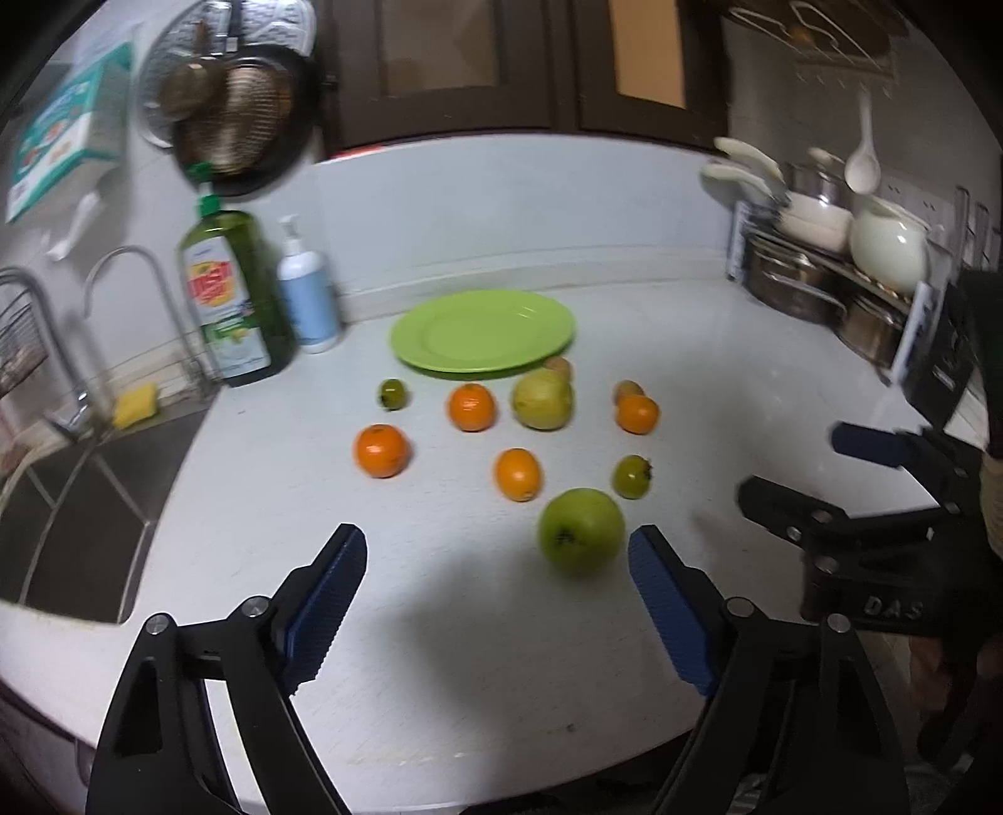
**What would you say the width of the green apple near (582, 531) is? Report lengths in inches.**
2.0

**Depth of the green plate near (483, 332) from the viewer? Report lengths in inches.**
18.3

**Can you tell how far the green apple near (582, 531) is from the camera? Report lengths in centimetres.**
19.6

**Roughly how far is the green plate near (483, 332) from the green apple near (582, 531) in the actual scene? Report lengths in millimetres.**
324

